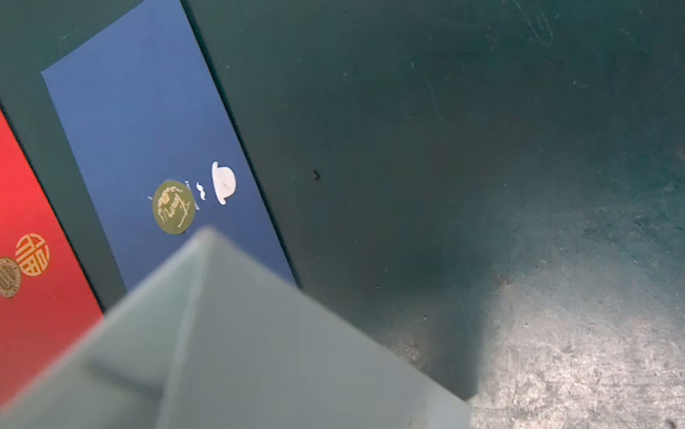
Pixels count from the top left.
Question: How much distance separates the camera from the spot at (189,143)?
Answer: Roughly 0.309m.

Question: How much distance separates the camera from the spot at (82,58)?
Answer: Roughly 0.342m.

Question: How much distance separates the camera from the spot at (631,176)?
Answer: Roughly 0.192m.

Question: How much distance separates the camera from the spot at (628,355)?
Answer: Roughly 0.197m.

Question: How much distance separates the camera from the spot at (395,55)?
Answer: Roughly 0.245m.

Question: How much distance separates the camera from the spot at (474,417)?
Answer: Roughly 0.238m.

